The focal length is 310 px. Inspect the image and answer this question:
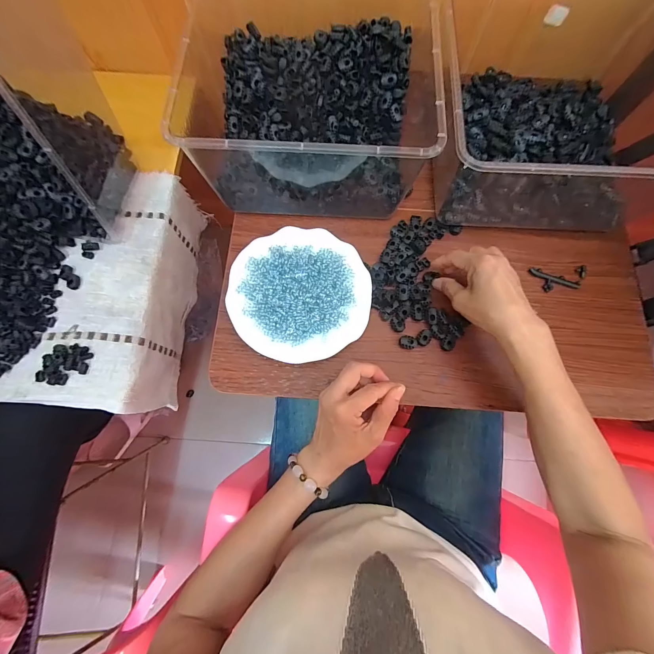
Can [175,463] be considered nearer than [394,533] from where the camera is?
No

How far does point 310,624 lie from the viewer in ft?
0.715

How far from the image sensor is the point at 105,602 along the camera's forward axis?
746 mm

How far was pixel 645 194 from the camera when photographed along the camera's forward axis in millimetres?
454

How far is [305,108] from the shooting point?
1.443 feet

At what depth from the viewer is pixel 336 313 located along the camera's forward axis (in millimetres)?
400

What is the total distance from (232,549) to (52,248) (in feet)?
1.554

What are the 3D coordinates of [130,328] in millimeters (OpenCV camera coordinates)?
(-281, 3, 436)

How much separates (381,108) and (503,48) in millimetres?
244

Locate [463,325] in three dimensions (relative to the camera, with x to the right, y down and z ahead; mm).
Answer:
(182, -2, 408)

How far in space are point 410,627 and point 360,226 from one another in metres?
0.436

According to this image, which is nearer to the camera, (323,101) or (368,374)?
(368,374)

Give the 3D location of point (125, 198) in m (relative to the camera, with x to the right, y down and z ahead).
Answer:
(-0.315, -0.202, 0.479)

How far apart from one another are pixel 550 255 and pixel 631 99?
29.4 centimetres

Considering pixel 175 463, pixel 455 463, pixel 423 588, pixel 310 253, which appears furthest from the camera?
pixel 175 463

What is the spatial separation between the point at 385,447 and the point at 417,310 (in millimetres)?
310

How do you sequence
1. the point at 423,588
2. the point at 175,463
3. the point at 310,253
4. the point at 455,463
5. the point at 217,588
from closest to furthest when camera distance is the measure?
the point at 423,588, the point at 217,588, the point at 310,253, the point at 455,463, the point at 175,463

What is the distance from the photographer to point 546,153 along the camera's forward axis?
397mm

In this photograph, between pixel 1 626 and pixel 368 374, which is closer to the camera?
pixel 368 374

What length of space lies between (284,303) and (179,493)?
2.364 ft

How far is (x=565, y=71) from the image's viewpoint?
48.2cm

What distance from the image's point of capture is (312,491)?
327mm

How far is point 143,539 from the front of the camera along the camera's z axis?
0.729 metres
